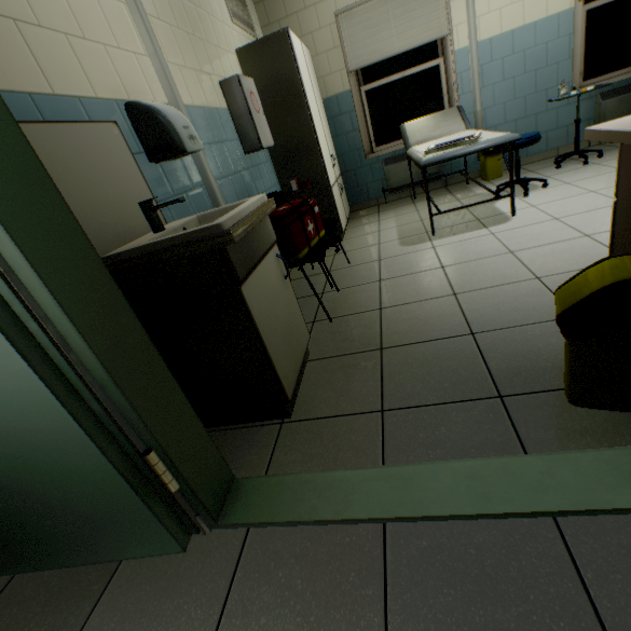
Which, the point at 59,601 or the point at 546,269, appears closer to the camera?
the point at 59,601

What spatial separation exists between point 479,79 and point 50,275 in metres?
5.41

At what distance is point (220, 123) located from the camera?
2.88m

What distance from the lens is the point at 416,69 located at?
4.64m

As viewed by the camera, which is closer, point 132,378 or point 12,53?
point 132,378

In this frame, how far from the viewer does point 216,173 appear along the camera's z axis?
2.64 metres

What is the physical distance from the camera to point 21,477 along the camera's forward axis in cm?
108

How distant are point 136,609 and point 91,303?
3.32 ft

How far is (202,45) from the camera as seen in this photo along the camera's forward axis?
9.31 ft

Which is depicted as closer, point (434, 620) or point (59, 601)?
point (434, 620)

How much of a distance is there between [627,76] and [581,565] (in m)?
5.77

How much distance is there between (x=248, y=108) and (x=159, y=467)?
3.01m

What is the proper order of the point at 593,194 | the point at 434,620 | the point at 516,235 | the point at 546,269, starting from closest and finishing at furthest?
the point at 434,620 → the point at 546,269 → the point at 516,235 → the point at 593,194

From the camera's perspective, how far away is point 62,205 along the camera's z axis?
95 cm

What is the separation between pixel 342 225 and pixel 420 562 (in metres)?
3.64

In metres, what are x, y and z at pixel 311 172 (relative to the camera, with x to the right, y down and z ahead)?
(-0.04, -1.60, 3.88)

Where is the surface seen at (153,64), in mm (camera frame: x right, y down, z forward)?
(-972, -1514, 2127)

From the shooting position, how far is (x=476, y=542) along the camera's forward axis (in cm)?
100

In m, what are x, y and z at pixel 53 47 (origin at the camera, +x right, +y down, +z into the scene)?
(-1.09, -1.11, 1.48)

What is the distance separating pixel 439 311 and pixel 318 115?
3.04m

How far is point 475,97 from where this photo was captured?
4.56m

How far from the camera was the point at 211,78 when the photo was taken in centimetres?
289

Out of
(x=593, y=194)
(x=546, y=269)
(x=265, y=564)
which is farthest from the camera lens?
(x=593, y=194)
